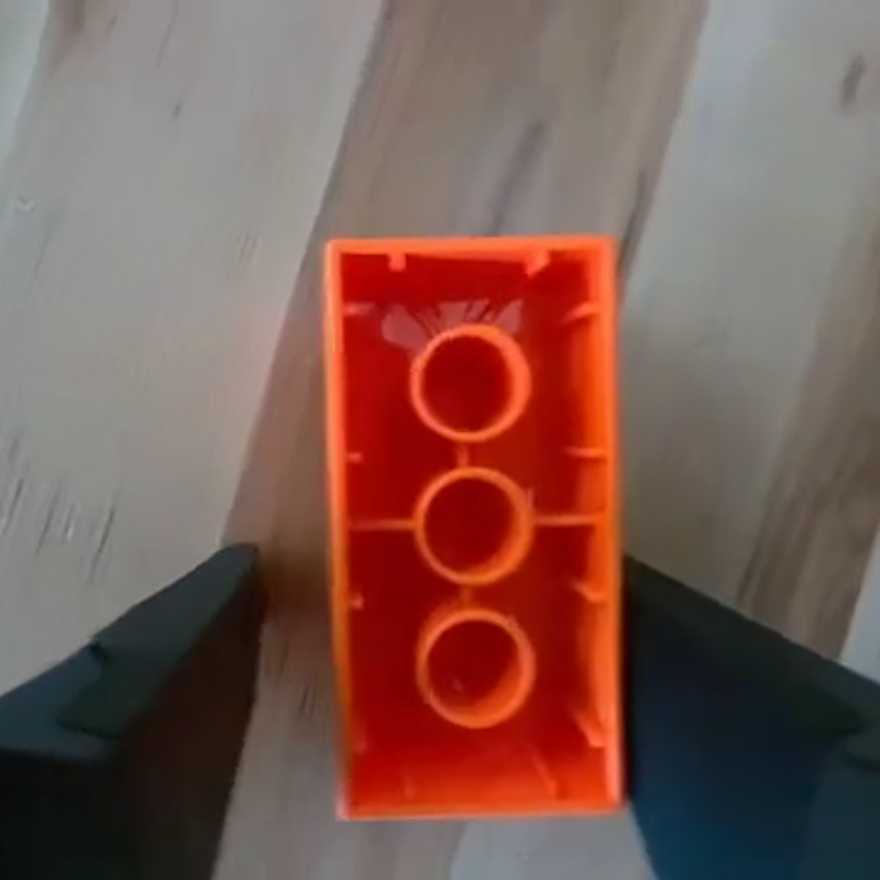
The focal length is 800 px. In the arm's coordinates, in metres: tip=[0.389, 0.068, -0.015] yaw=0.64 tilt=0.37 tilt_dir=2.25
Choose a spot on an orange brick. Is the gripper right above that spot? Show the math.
Orange brick: pixel (473, 519)
Spot straight below the gripper: (429, 585)
Offset right in the picture: about 0.004 m
Offset up in the picture: about 0.010 m
Picture right, in the arm's axes = (cos(yaw), sin(yaw)) = (cos(0.64), sin(0.64)) = (0.802, 0.597)
Picture up, in the arm's axes = (-sin(yaw), cos(yaw)) = (-0.597, 0.802)
Move = offset right * picture right + offset up * picture up = 0.004 * (0.802, 0.597) + 0.010 * (-0.597, 0.802) = (-0.003, 0.010) m
Goal = tip + move = (0.389, 0.068) + (-0.003, 0.010) = (0.386, 0.078) m
Distance to move = sqrt((-0.003)^2 + 0.010^2) = 0.010 m
Lined up (within 0.02 m)? 0.010 < 0.02, so yes
